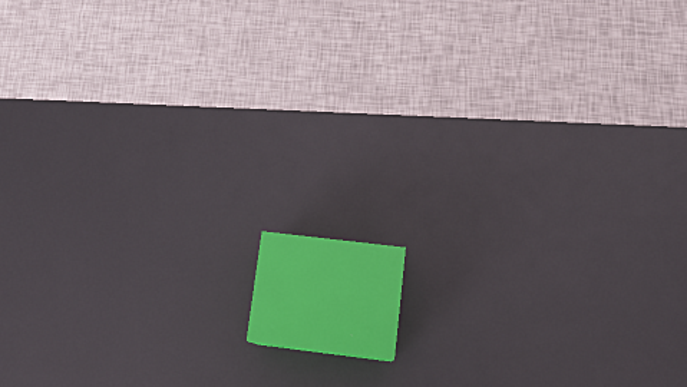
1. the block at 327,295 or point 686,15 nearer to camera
block at 327,295
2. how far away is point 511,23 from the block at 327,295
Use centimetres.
116.0
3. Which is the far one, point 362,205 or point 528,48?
point 528,48
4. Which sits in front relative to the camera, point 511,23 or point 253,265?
point 253,265
